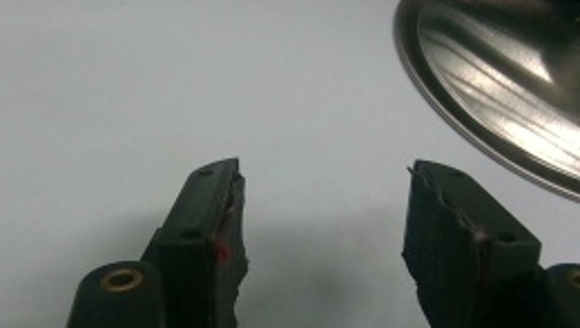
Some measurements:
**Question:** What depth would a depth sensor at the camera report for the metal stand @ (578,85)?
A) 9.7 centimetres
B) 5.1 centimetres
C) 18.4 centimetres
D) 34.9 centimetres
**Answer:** C

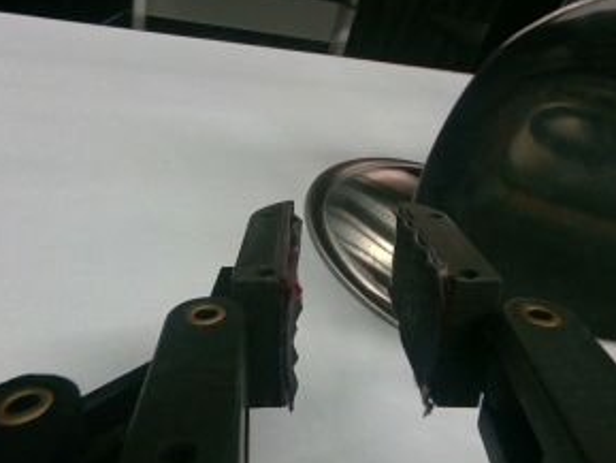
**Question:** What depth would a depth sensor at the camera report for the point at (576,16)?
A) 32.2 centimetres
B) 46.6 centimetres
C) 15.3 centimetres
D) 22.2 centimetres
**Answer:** C

